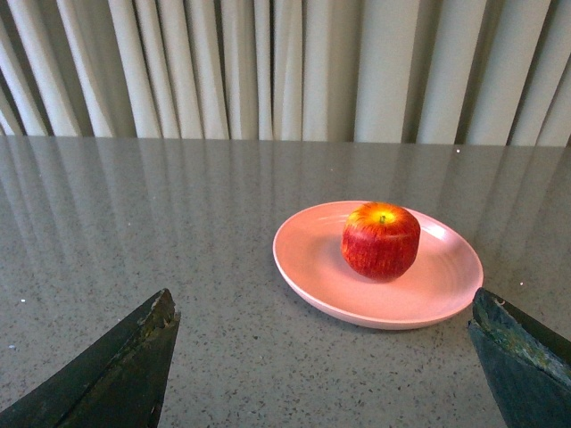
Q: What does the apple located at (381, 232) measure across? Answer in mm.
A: 67 mm.
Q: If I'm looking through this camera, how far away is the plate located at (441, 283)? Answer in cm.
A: 33.4 cm.
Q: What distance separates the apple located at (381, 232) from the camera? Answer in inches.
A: 12.0 in.
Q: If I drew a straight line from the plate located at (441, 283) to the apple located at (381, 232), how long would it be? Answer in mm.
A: 87 mm.
